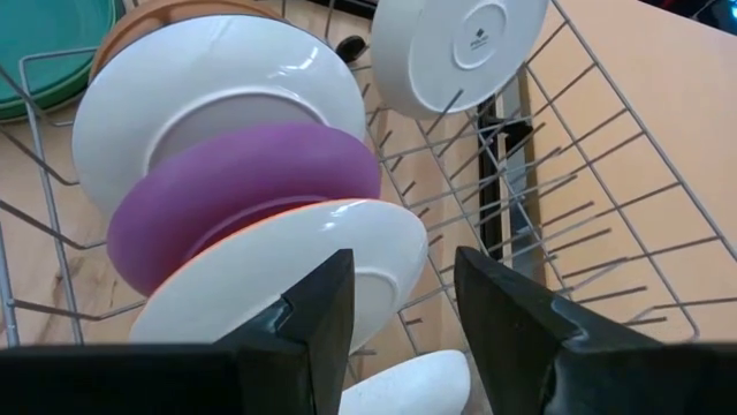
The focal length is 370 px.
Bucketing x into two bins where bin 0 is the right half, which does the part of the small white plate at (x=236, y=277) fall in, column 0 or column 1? column 1
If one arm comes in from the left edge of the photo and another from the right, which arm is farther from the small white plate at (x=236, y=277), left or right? right
